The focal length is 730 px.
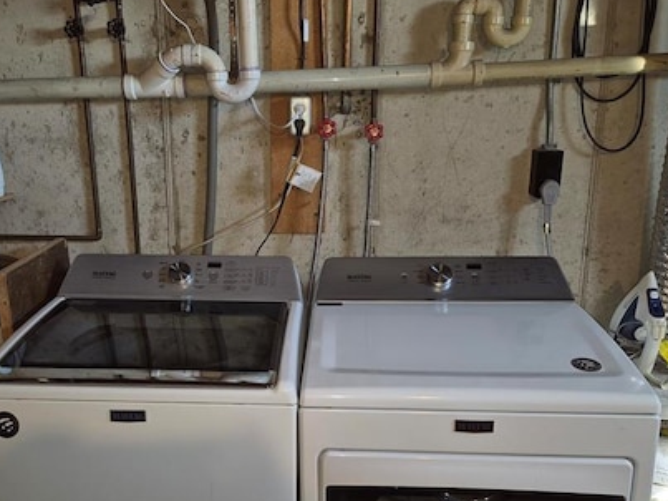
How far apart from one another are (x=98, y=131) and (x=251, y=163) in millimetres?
455

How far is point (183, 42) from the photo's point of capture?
202 cm

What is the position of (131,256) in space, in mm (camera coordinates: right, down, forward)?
(-539, 15, 1896)

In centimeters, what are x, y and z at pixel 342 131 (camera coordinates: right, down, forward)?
(2, -33, 208)

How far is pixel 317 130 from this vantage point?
6.81 feet

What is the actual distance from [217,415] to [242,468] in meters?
0.12

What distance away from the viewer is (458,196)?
213 centimetres

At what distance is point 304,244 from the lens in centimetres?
216

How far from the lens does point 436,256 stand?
212 centimetres

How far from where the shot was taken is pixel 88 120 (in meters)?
2.05

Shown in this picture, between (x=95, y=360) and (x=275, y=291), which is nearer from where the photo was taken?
(x=95, y=360)

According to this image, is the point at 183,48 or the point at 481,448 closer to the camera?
the point at 481,448

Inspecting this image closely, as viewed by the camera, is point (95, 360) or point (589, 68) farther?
point (589, 68)

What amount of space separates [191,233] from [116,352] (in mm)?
679

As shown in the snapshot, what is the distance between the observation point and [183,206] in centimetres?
213

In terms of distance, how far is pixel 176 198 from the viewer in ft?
6.96

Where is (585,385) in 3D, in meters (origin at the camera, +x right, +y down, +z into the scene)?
(0.47, 0.25, 1.40)

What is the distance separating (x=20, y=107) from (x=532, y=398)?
5.29ft

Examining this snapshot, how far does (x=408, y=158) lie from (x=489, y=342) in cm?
70

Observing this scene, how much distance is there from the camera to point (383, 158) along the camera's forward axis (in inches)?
82.9

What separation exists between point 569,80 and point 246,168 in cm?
92
